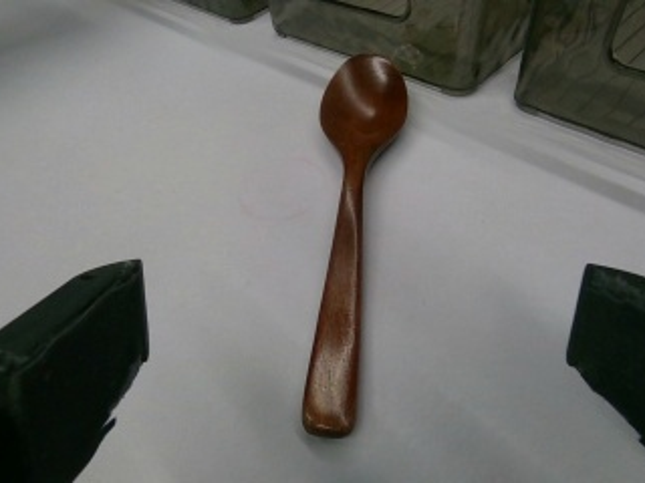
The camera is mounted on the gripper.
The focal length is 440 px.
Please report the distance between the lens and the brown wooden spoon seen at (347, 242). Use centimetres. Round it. About 16 cm.
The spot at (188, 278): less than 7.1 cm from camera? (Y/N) N.
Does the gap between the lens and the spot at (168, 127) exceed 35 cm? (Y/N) N.
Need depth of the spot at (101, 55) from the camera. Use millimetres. About 311 mm.
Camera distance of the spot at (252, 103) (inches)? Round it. About 9 in.
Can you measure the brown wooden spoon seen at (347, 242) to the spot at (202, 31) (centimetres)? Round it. About 23 cm.
